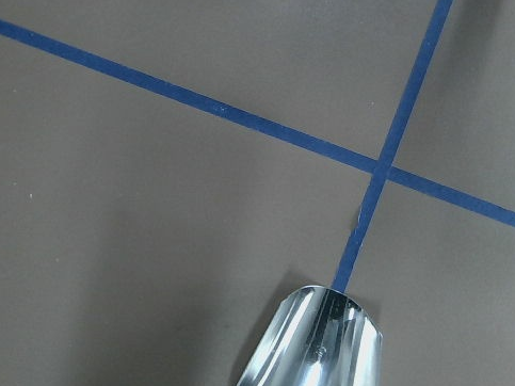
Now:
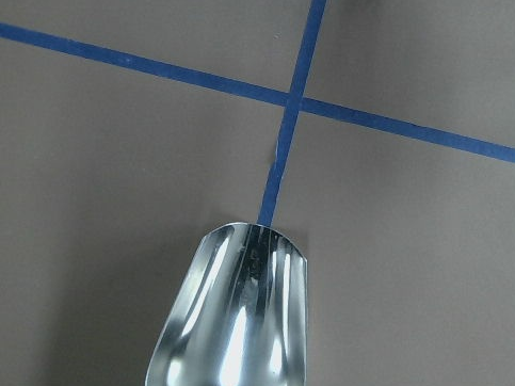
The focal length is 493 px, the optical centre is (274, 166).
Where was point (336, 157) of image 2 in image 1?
[418, 230]
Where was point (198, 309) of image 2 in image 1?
[270, 369]
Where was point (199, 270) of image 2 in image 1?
[276, 329]
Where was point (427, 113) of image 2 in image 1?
[513, 197]
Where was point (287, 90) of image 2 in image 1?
[376, 157]
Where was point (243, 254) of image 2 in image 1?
[318, 318]
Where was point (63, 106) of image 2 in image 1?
[154, 147]
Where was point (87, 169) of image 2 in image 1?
[170, 213]
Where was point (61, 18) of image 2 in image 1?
[162, 60]
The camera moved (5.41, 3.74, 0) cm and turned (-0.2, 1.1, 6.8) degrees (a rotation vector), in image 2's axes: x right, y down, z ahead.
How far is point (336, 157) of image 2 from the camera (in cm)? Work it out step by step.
Same point in image 1: (418, 230)
Lens distortion: small
Without the rotation = (418, 230) rotated by (0.2, -1.1, -6.8) degrees = (414, 211)
Parallax in x = 414 - 336 = 78 px
Pixels from centre = 414 - 274 = 140 px
Depth = (focal length * move right - pixels from centre * move ahead) / parallax = (493 * 5.41 - 140 * 0) / 78 = (2667.13 - 0) / 78 = 2667.13 / 78 = 34.2 cm
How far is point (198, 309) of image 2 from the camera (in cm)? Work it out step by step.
Same point in image 1: (270, 369)
Lens distortion: small
Without the rotation = (270, 369) rotated by (0.2, -1.1, -6.8) degrees = (284, 367)
Parallax in x = 284 - 198 = 86 px
Pixels from centre = 284 - 274 = 10 px
Depth = (focal length * move right - pixels from centre * move ahead) / parallax = (493 * 5.41 - 10 * 0) / 86 = (2667.13 - 0) / 86 = 2667.13 / 86 = 31.0 cm
